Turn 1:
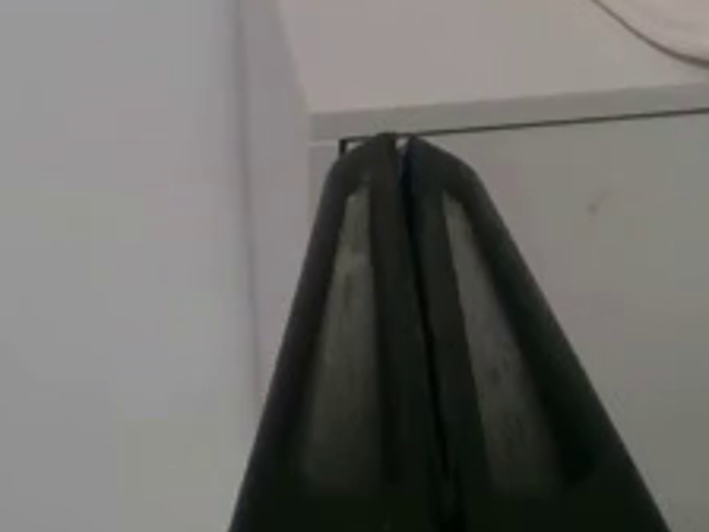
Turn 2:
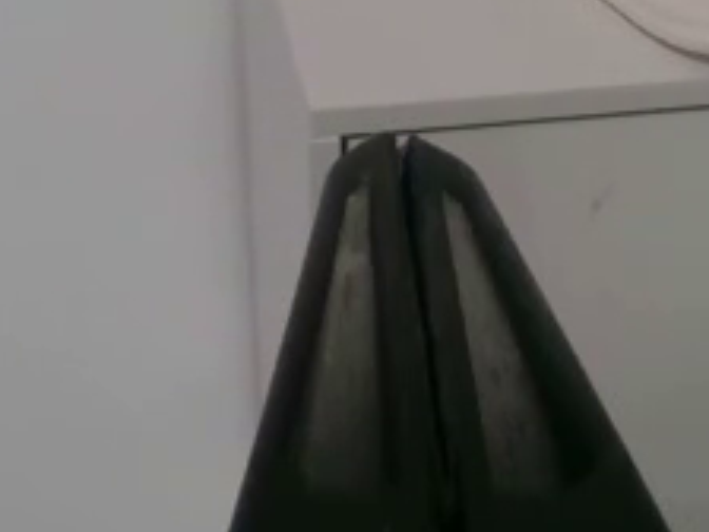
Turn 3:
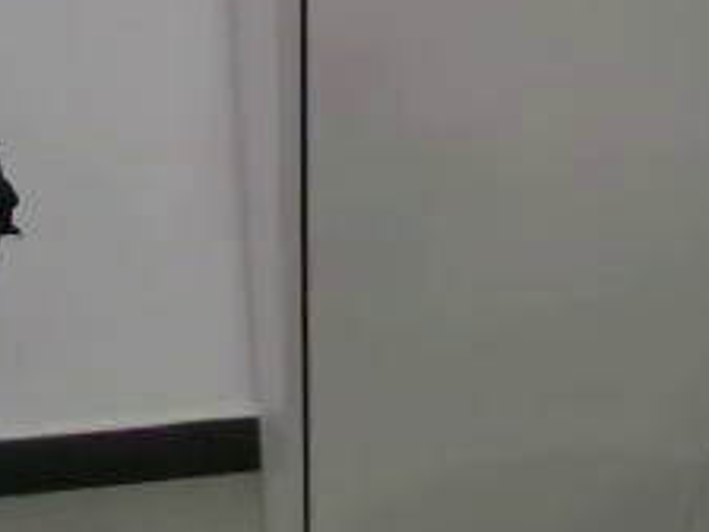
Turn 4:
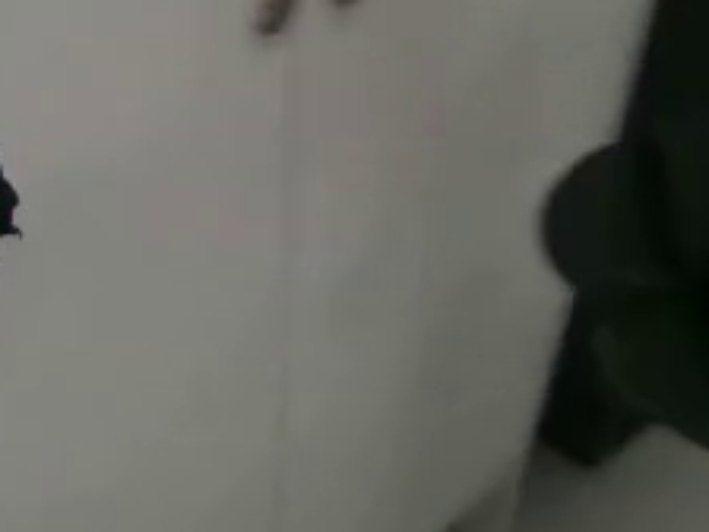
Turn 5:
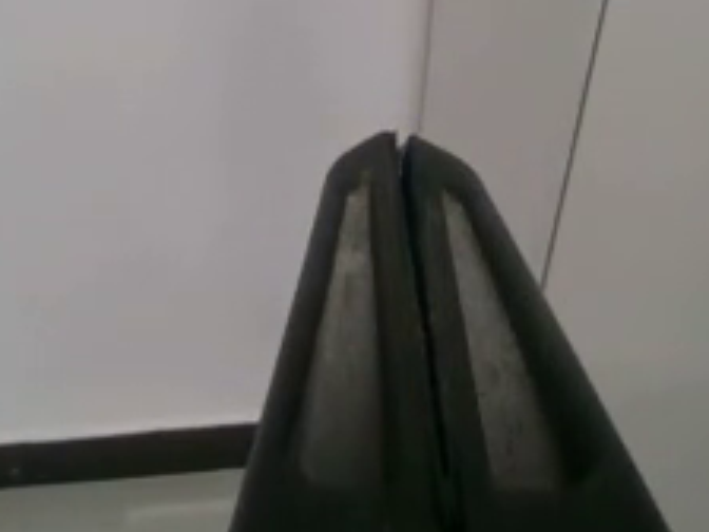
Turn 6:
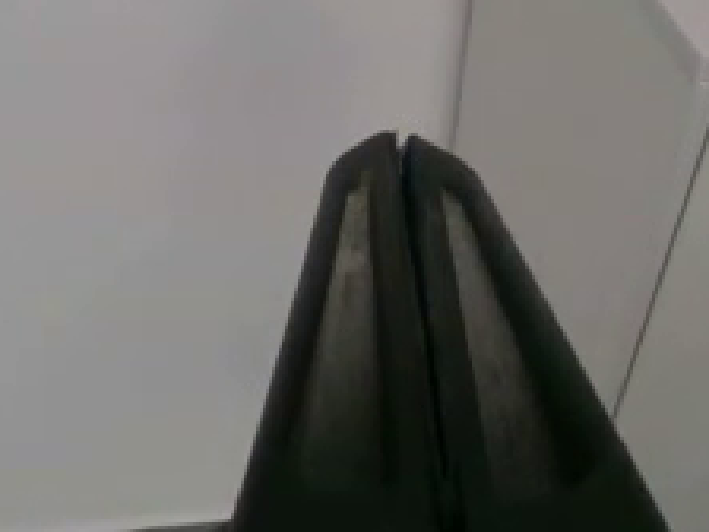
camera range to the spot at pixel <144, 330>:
67.0 cm
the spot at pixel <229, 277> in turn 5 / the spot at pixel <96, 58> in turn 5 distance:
21.3 cm
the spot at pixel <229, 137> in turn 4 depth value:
30.4 cm
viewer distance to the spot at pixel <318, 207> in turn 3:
37.8 cm
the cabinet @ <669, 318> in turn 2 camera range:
32.1 cm
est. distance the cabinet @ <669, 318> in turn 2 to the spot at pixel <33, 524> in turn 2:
51.8 cm
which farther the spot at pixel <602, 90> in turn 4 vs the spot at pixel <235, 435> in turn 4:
The spot at pixel <602, 90> in turn 4
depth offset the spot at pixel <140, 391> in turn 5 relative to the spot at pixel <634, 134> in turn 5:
42.2 cm
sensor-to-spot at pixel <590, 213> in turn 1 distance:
28.6 cm
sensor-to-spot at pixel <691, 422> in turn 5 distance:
61.2 cm
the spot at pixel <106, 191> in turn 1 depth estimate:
54.2 cm
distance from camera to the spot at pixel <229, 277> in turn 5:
78.9 cm
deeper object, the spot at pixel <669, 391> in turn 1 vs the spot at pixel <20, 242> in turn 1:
The spot at pixel <20, 242> in turn 1
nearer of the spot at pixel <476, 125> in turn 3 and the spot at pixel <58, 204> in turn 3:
The spot at pixel <476, 125> in turn 3
